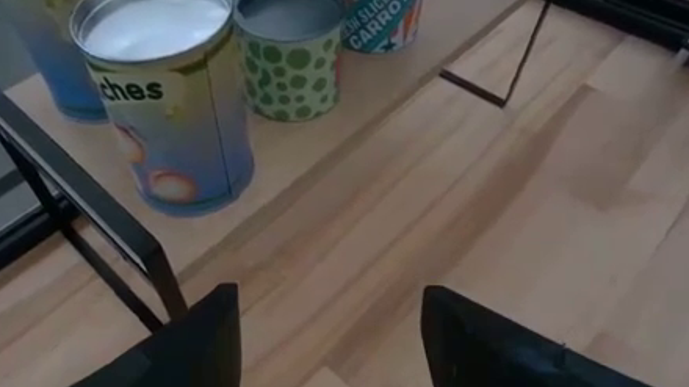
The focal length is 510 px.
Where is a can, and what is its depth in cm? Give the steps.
Location: (152, 22)
Endpoints: (110, 117), (237, 64)
Size in the image = sqrt((237 - 110)^2 + (117 - 64)^2) = 138 px
Real size ≈ 6.0 cm
Distance = focal length * real size / size in the image = 510 * 6.0 / 138 = 22.2 cm
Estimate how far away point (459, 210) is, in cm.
44.9
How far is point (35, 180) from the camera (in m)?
0.393
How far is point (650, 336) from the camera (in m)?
0.378
